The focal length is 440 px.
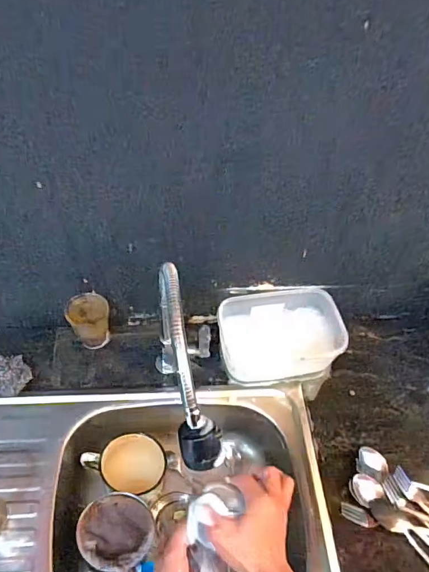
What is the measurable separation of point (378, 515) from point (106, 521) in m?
0.404

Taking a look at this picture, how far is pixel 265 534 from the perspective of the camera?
0.432 meters

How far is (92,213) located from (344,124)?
1.291 ft

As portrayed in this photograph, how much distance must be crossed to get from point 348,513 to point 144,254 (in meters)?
0.525

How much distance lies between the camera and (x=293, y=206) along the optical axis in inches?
30.02

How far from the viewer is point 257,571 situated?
409 millimetres

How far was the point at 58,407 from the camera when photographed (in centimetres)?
69.8

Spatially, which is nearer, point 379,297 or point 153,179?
point 153,179

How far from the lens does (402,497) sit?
0.619 metres

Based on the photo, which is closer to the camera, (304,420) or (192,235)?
(304,420)

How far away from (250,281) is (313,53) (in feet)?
1.035

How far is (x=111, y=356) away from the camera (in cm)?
76.0

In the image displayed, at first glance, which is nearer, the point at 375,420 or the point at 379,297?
the point at 375,420

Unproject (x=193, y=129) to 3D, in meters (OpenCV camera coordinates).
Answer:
(-0.034, -0.211, 0.731)

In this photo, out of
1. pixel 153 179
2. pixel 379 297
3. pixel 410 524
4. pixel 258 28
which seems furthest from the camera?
pixel 379 297

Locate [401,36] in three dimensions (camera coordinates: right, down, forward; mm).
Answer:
(229, -291, 671)

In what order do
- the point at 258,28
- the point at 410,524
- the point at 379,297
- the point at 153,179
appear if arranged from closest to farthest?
the point at 410,524
the point at 258,28
the point at 153,179
the point at 379,297

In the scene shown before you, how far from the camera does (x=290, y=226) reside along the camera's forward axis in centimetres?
77.1

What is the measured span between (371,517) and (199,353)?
362 millimetres

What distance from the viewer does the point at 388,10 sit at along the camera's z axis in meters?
0.661

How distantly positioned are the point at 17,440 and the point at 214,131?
0.559 metres

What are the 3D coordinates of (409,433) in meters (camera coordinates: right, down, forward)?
(0.325, 0.253, 0.720)

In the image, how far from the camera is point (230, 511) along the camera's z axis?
0.451 meters
